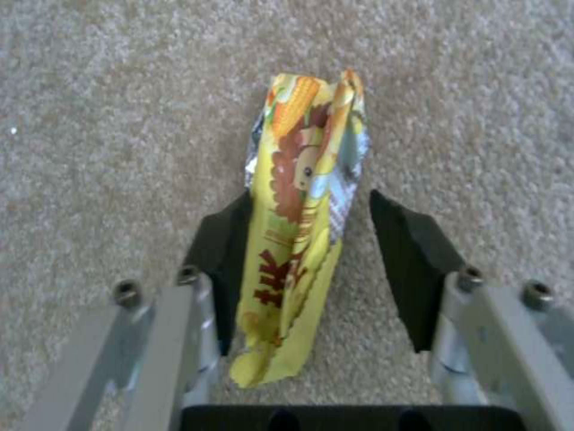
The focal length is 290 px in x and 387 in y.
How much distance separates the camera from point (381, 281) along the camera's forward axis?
15.4cm

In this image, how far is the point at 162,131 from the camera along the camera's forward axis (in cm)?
17.6

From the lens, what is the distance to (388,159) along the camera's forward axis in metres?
0.154

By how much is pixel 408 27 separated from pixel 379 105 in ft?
0.115

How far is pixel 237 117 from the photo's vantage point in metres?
0.170

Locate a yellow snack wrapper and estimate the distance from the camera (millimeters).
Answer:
(298, 240), 130 millimeters

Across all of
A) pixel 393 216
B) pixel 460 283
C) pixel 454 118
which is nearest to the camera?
pixel 460 283

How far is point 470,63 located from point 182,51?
16.2 centimetres

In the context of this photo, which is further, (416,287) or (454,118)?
(454,118)

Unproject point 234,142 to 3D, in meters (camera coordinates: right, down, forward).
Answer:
(-0.031, -0.031, 0.169)

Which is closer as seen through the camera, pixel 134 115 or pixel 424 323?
pixel 424 323

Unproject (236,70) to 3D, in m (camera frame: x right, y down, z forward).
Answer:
(-0.030, -0.064, 0.173)

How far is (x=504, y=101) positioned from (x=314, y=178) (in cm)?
10.3

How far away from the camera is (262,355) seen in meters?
0.141

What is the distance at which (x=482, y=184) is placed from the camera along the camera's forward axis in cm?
14.3

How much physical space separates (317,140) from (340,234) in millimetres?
35

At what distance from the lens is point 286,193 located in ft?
0.453

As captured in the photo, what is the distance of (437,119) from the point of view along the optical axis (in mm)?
151
